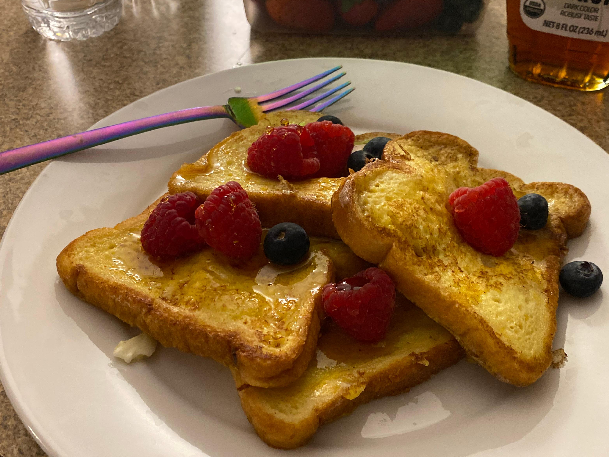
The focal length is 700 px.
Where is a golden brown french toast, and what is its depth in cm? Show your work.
Location: (206, 299)
Opposite edges: (57, 259), (317, 332)
Apparent span = √((317 − 57)² + (332 − 259)²) = 270 px
True span ≈ 9.5 cm
Depth = focal length × true span ÷ apparent span = 700 × 9.5 ÷ 270 = 24.6 cm
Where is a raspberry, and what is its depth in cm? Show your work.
Location: (230, 222)
Opposite edges: (215, 188), (246, 258)
Apparent span = √((246 − 215)² + (258 − 188)²) = 77 px
True span ≈ 2.7 cm
Depth = focal length × true span ÷ apparent span = 700 × 2.7 ÷ 77 = 24.5 cm
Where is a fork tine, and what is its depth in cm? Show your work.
Location: (301, 94)
Opposite edges: (262, 110), (346, 73)
Apparent span = √((346 − 262)² + (110 − 73)²) = 92 px
True span ≈ 4.4 cm
Depth = focal length × true span ÷ apparent span = 700 × 4.4 ÷ 92 = 33.5 cm
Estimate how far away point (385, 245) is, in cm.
24.5
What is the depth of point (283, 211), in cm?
27.5
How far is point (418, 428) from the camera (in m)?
0.227
